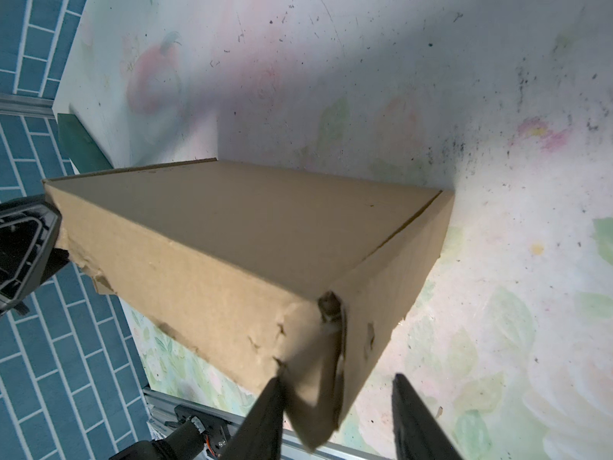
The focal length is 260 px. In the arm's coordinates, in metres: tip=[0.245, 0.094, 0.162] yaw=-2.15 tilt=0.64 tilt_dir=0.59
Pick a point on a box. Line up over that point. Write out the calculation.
Box: at (259, 230)
Going straight down, the gripper lands at: (331, 389)
Offset right in the image ≈ -0.046 m
Offset up in the image ≈ 0.049 m
Image right, in the arm's axes = (cos(yaw), sin(yaw)) = (cos(-2.15), sin(-2.15)) = (-0.547, -0.837)
Image up, in the arm's axes = (-sin(yaw), cos(yaw)) = (0.837, -0.547)
Move = offset right × image right + offset up × image up = -0.046 × (-0.547, -0.837) + 0.049 × (0.837, -0.547) = (0.066, 0.012) m
New position = tip + move = (0.245, 0.094) + (0.066, 0.012) = (0.311, 0.106) m
Distance to move = √(0.066² + 0.012²) = 0.067 m
Lined up before the move (within 0.02 m)? 0.067 ≥ 0.02, so no
